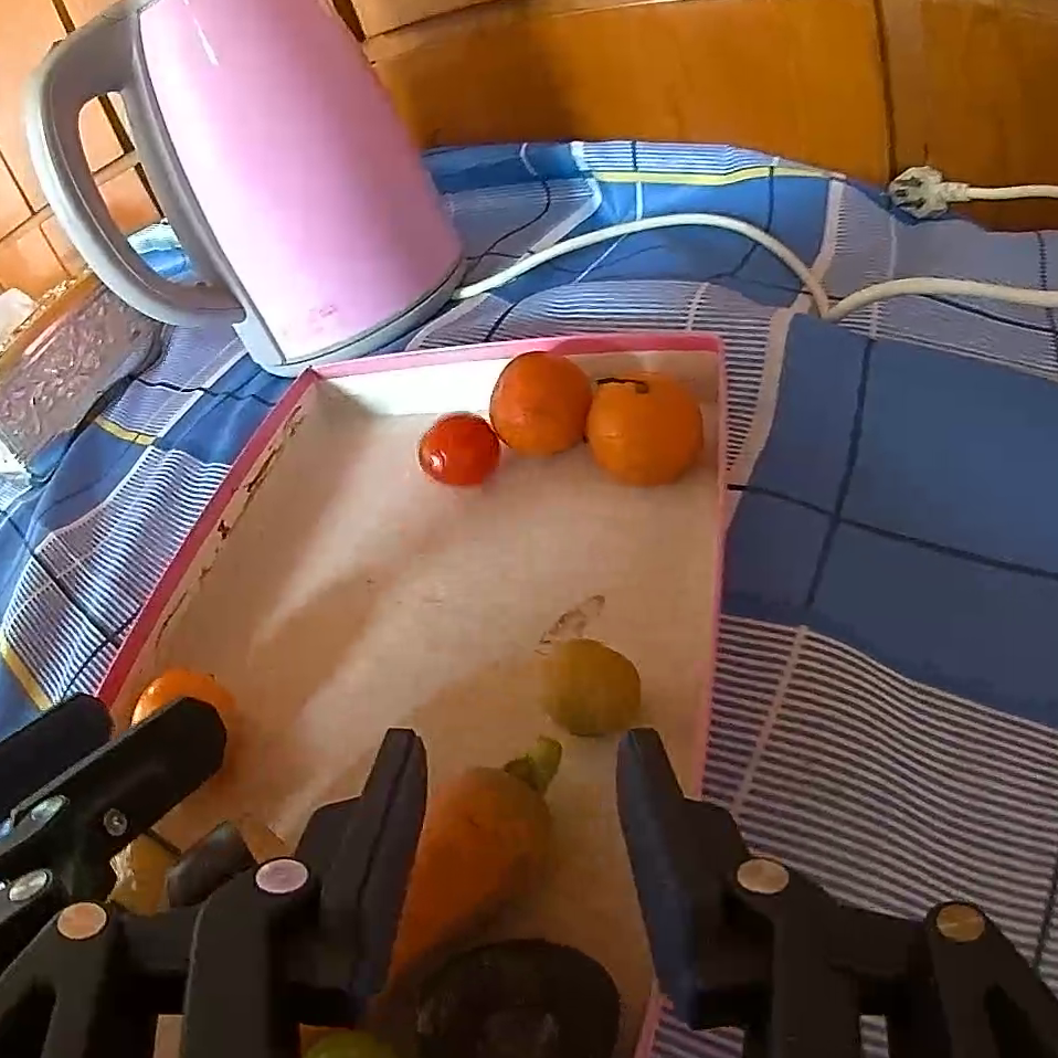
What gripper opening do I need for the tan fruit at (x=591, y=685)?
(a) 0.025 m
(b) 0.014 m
a
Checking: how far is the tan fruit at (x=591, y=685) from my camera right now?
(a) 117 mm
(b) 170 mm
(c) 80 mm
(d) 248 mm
b
